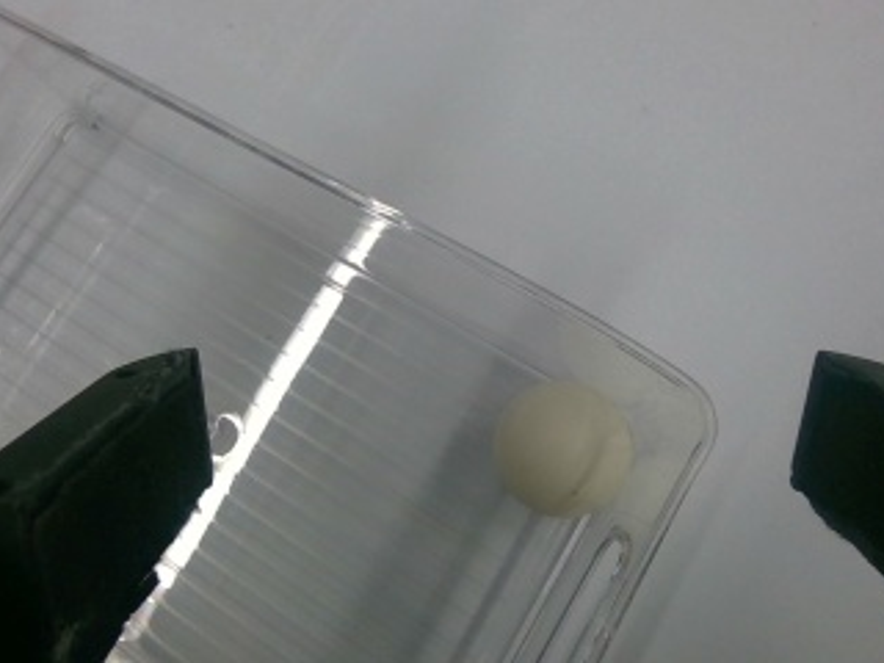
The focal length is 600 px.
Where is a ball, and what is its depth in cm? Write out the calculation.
Location: (562, 448)
Opposite edges: (510, 409), (618, 490)
Size in pixels = √((618 − 510)² + (490 − 409)²) = 135 px
Actual size ≈ 3.8 cm
Depth = focal length × actual size ÷ size in pixels = 600 × 3.8 ÷ 135 = 16.9 cm
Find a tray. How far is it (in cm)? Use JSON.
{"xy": [180, 277], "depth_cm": 23.1}
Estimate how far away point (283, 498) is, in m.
0.213
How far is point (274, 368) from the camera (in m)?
0.221
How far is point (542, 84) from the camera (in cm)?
23.4
